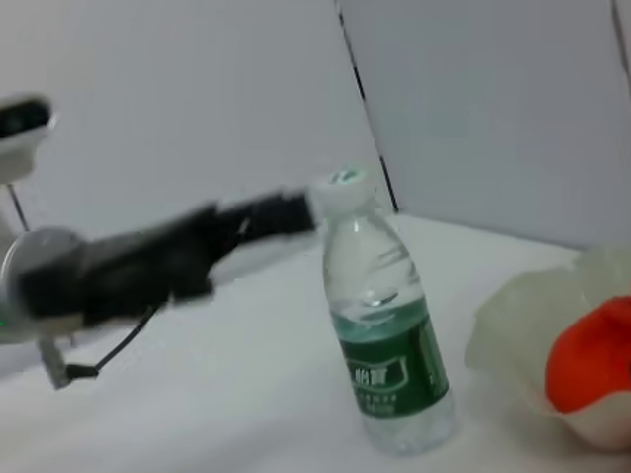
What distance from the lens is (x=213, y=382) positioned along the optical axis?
2.473 feet

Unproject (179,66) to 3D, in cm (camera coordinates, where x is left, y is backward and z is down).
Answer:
(14.7, -94.8, -18.3)

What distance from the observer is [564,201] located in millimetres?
794

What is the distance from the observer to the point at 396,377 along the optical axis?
0.542m

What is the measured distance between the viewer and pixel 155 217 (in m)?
0.969

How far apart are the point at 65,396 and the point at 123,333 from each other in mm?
133

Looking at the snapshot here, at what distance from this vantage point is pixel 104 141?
36.57 inches

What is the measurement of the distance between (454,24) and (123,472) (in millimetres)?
495

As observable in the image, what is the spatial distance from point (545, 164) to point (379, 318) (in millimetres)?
334

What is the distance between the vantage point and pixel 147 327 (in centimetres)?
93.6

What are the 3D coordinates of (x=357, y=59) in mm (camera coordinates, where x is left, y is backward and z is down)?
(-49, -1024, -206)

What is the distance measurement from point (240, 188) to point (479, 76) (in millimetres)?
309

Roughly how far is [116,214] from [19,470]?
0.325 meters

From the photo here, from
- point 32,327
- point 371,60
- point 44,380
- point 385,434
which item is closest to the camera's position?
point 32,327

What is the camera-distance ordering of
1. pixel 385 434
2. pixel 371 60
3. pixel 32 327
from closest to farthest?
pixel 32 327 → pixel 385 434 → pixel 371 60

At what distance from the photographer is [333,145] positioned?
3.427 feet

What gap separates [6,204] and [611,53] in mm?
592

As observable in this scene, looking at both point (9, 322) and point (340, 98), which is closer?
point (9, 322)

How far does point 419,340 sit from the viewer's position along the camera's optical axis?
0.540 metres

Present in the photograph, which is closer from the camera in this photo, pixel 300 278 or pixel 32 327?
pixel 32 327

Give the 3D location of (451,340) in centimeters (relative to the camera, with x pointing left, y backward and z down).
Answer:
(-10.7, -70.3, 8.2)

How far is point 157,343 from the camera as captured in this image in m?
0.884

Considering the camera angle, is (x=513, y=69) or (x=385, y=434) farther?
(x=513, y=69)
